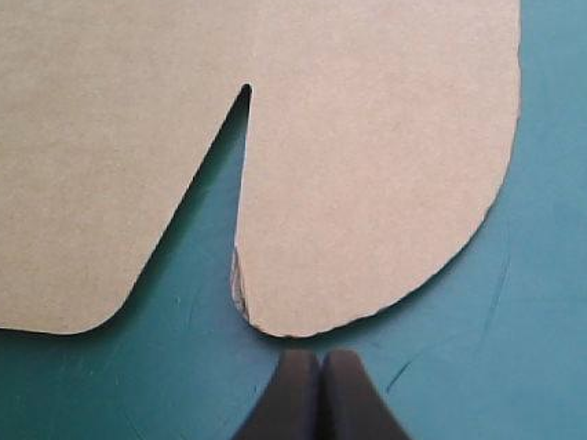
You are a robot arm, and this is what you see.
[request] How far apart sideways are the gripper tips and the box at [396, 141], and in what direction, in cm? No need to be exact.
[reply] Around 3 cm right.
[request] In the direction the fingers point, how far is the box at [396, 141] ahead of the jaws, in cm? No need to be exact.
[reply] 13 cm forward.
